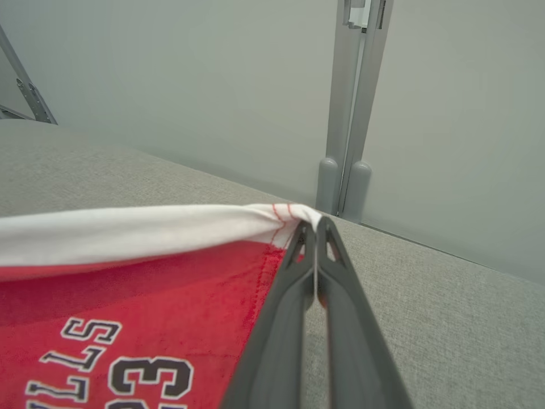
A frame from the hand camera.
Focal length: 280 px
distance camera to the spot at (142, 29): 56.4 cm
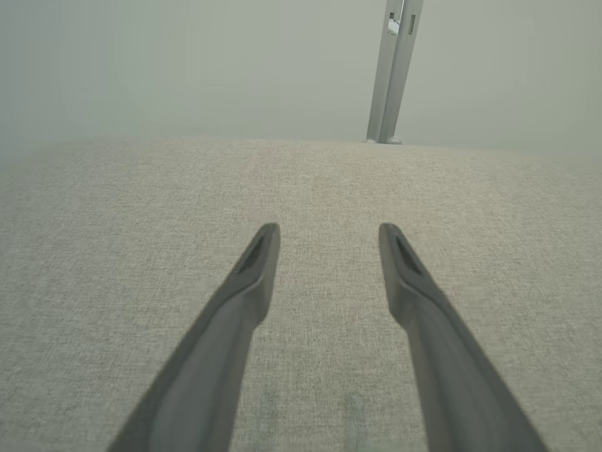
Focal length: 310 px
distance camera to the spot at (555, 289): 20.6 cm
